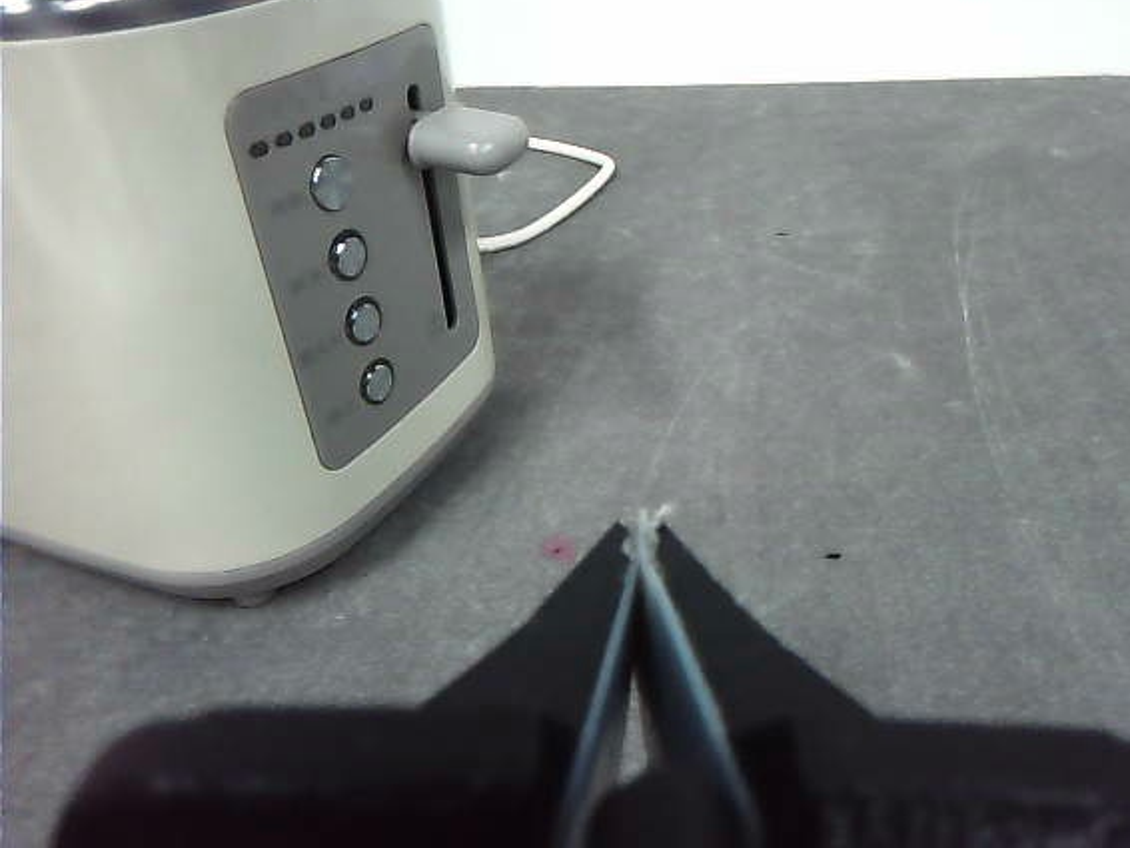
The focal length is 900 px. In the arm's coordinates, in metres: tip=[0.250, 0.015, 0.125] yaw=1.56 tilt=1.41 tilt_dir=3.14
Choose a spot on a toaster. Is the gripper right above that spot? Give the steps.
Toaster: at (218, 270)
Where the gripper would land: below the image
Error right in the image ≈ -0.103 m
Error up in the image ≈ 0.094 m
Image right, in the arm's axes = (cos(yaw), sin(yaw)) = (cos(1.56), sin(1.56)) = (0.011, 1.000)
Image up, in the arm's axes = (-sin(yaw), cos(yaw)) = (-1.000, 0.011)
Move = error right × image right + error up × image up = -0.103 × (0.011, 1.000) + 0.094 × (-1.000, 0.011) = (-0.095, -0.102) m
Target = tip + move = (0.250, 0.015) + (-0.095, -0.102) = (0.155, -0.087) m
Length of the move = √((-0.095)² + (-0.102)²) = 0.139 m
Lined up (within 0.02 m)? 0.139 ≥ 0.02, so no
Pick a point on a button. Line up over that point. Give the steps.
Button: at (330, 184)
Where the gripper would land: below the image
Error right in the image ≈ -0.084 m
Error up in the image ≈ 0.126 m
Image right, in the arm's axes = (cos(yaw), sin(yaw)) = (cos(1.56), sin(1.56)) = (0.011, 1.000)
Image up, in the arm's axes = (-sin(yaw), cos(yaw)) = (-1.000, 0.011)
Move = error right × image right + error up × image up = -0.084 × (0.011, 1.000) + 0.126 × (-1.000, 0.011) = (-0.127, -0.083) m
Target = tip + move = (0.250, 0.015) + (-0.127, -0.083) = (0.123, -0.068) m
Length of the move = √((-0.127)² + (-0.083)²) = 0.152 m
Already lined up (within 0.02 m)? 0.152 ≥ 0.02, so no
